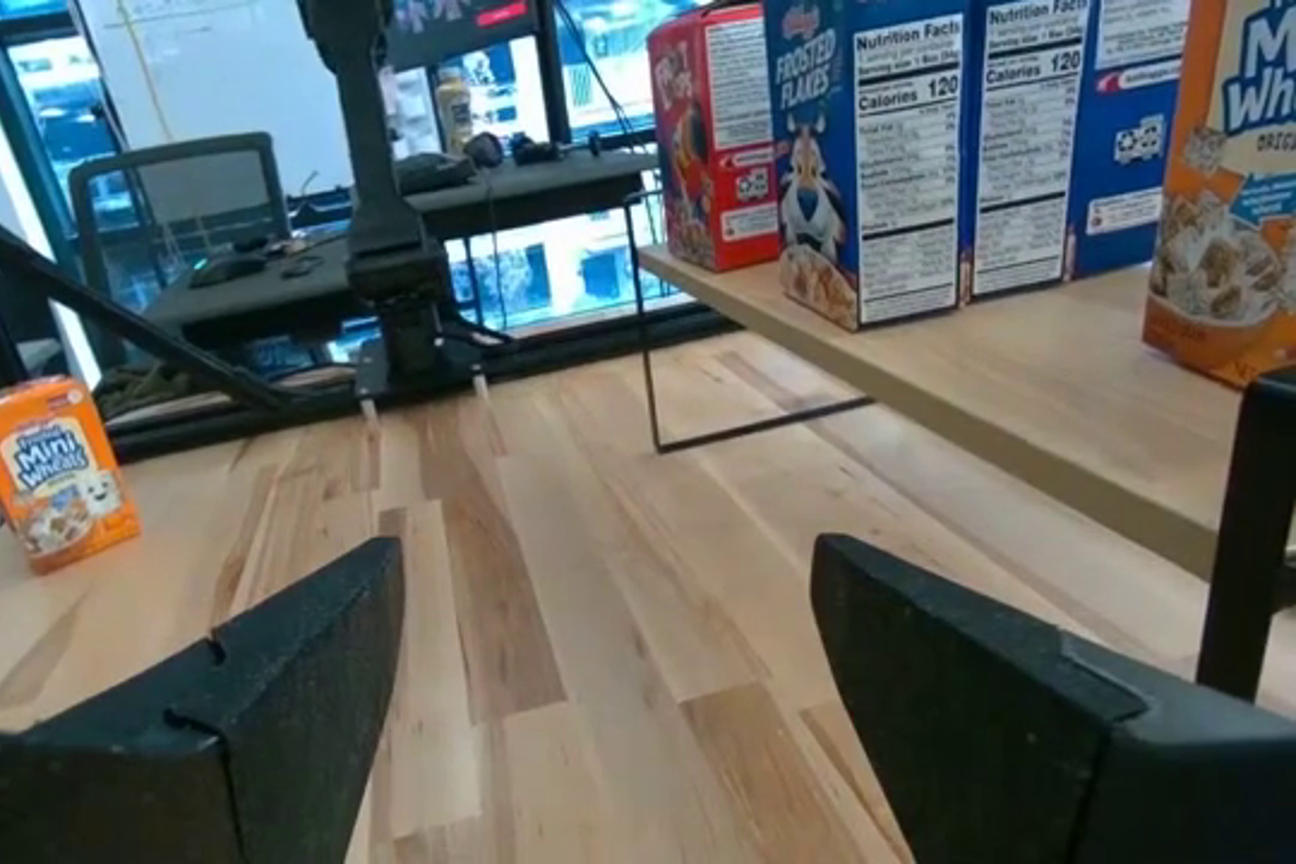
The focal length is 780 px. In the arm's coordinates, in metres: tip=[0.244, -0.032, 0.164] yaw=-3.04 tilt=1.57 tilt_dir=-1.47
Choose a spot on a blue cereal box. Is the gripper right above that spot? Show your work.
Blue cereal box: at (867, 56)
Where the gripper would land: below the picture
Offset right in the picture ≈ 0.104 m
Offset up in the picture ≈ 0.179 m
Picture right, in the arm's axes = (cos(yaw), sin(yaw)) = (cos(-3.04), sin(-3.04)) = (-0.995, -0.101)
Picture up, in the arm's axes = (-sin(yaw), cos(yaw)) = (0.101, -0.995)
Move = offset right × picture right + offset up × picture up = 0.104 × (-0.995, -0.101) + 0.179 × (0.101, -0.995) = (-0.085, -0.189) m
Target = tip + move = (0.244, -0.032) + (-0.085, -0.189) = (0.159, -0.221) m
Distance to move = √((-0.085)² + (-0.189)²) = 0.207 m
Lined up (within 0.02 m)? 0.207 ≥ 0.02, so no
